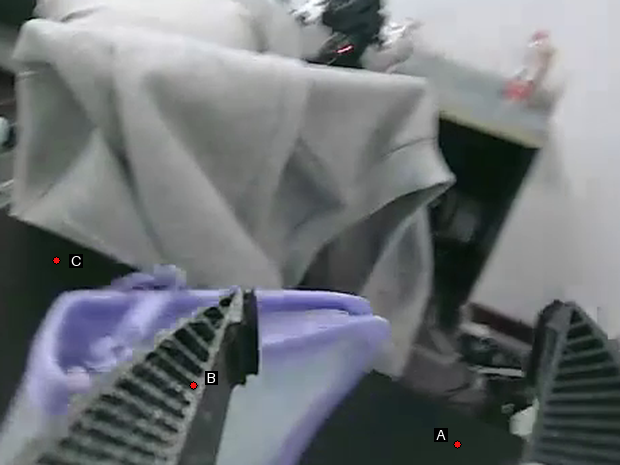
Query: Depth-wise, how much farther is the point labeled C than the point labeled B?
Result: 20.3 in
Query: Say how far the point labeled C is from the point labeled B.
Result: 22.4 in
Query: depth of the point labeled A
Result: 21.3 in
